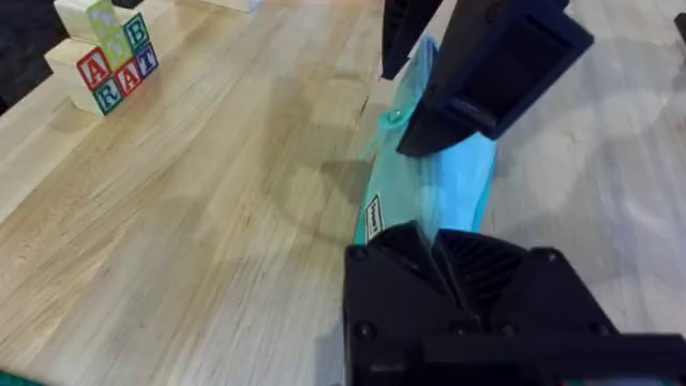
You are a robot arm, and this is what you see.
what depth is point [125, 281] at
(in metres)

0.272

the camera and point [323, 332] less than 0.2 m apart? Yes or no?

No

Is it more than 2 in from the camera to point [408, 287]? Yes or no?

Yes

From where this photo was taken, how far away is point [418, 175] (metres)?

0.214

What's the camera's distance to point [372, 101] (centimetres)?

40.3

